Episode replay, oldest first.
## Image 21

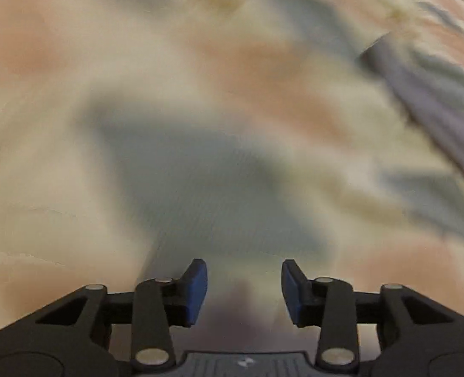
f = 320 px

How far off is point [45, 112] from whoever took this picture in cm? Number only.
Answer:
18
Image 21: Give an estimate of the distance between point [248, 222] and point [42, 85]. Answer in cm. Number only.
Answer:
17
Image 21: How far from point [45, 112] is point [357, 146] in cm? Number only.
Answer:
27
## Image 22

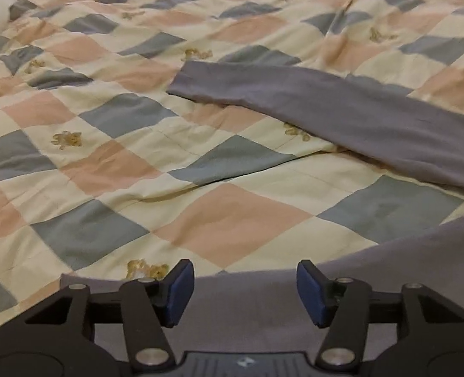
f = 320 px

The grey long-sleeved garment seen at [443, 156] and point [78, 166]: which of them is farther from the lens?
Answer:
point [78, 166]
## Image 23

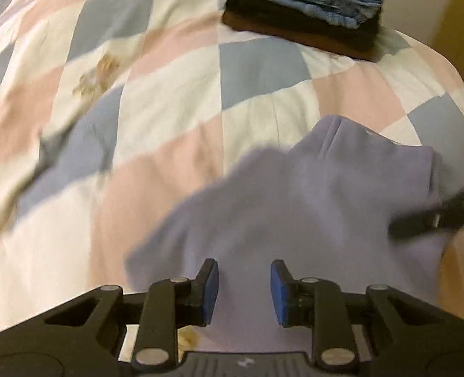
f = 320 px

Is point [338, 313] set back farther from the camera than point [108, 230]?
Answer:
no
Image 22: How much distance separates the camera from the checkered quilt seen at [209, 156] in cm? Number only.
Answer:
53
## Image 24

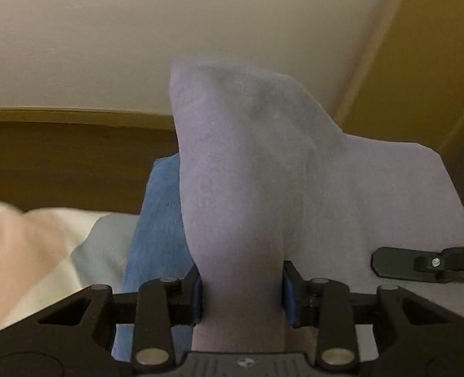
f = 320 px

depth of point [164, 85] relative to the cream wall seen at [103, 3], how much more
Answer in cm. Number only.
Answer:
31
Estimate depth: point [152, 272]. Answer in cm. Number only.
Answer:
25
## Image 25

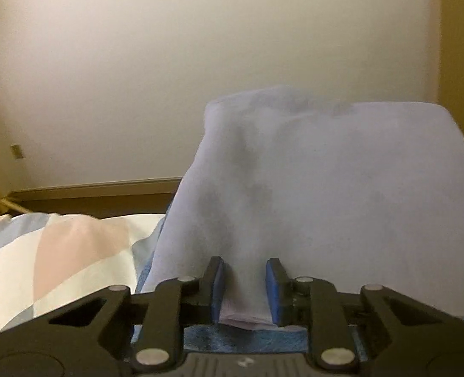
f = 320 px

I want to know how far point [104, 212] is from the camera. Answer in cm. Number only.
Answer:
149
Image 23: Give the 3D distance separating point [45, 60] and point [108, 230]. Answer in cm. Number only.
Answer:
32
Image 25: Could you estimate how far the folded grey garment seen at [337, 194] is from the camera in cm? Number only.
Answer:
16
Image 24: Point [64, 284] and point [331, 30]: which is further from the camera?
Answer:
point [331, 30]
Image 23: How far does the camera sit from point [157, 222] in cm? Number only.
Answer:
26
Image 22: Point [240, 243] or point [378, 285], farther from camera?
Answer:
point [240, 243]
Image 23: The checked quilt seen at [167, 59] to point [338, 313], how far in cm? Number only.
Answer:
41
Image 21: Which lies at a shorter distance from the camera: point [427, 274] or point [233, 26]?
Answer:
point [427, 274]
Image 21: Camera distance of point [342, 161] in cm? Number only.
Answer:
28
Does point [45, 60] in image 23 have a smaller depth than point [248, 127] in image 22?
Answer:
yes
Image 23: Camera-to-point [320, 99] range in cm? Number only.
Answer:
37
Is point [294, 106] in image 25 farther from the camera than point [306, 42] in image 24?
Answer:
no
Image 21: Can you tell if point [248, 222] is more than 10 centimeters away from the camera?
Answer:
yes
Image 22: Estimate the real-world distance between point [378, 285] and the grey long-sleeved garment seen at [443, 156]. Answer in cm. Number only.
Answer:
24
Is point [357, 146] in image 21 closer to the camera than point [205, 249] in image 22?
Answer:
yes
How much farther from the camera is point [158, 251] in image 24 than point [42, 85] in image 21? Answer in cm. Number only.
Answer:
8
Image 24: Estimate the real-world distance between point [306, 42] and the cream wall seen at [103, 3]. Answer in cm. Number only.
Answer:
72
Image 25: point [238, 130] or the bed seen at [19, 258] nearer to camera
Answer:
point [238, 130]
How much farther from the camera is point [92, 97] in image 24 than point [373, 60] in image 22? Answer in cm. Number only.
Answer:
60
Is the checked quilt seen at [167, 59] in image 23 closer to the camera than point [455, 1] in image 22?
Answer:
yes
